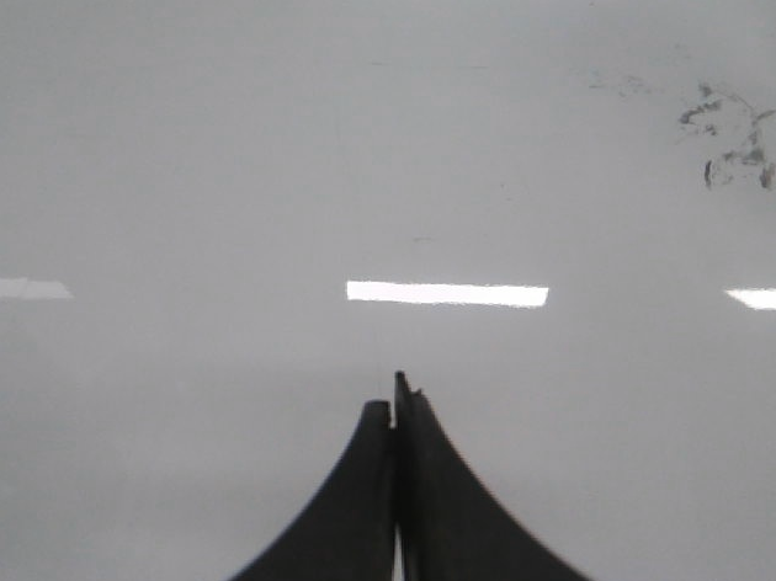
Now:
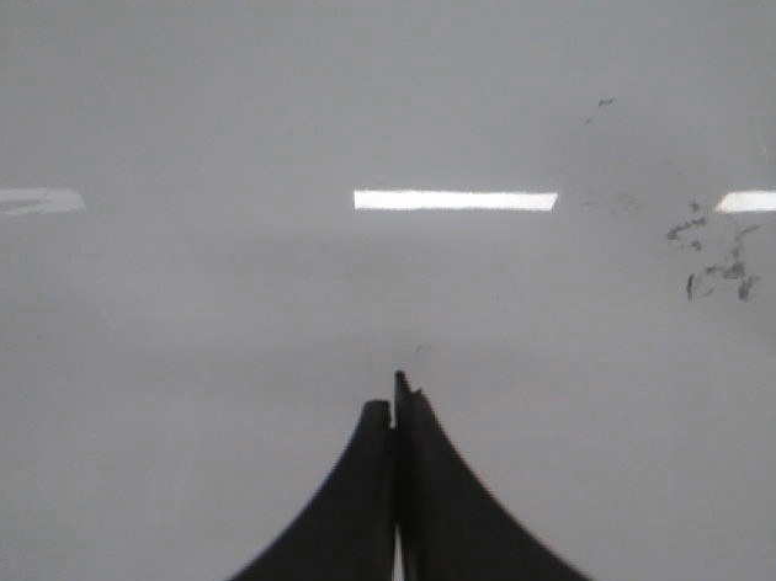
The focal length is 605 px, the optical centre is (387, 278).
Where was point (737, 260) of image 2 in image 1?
[755, 145]
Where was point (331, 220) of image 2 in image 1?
[323, 102]
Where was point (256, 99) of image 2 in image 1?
out of view
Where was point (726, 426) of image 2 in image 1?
[760, 330]
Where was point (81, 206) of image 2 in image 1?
[57, 85]
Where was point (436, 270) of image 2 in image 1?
[434, 156]
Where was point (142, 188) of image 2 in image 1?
[123, 67]
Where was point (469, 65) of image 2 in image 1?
out of view
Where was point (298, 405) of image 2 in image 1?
[279, 305]
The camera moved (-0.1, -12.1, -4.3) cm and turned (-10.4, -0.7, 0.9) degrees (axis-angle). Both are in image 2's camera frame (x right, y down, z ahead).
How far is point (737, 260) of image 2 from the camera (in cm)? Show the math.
In image 1: (755, 145)
Lens distortion: small
Corrected for the turn = (755, 145) rotated by (10.4, 0.7, -0.9) degrees = (785, 16)
Parallax in y = 16 - 260 = -244 px
Pixels from centre = 16 - 278 = -262 px
Depth = (focal length × move down - pixels from centre × move ahead) / parallax = (605 × (-12.1) - (-262) × (-4.3)) / (-244) = (-7320.5 - 1126.6) / (-244) = -8447.1 / (-244) = 34.6 cm
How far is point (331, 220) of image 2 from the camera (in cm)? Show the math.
In image 1: (323, 102)
Lens distortion: small
Corrected for the turn = (323, 102) rotated by (10.4, 0.7, -0.9) degrees = (322, -24)
Parallax in y = -24 - 220 = -244 px
Pixels from centre = -24 - 278 = -302 px
Depth = (focal length × move down - pixels from centre × move ahead) / parallax = (605 × (-12.1) - (-302) × (-4.3)) / (-244) = (-7320.5 - 1298.6) / (-244) = -8619.1 / (-244) = 35.3 cm
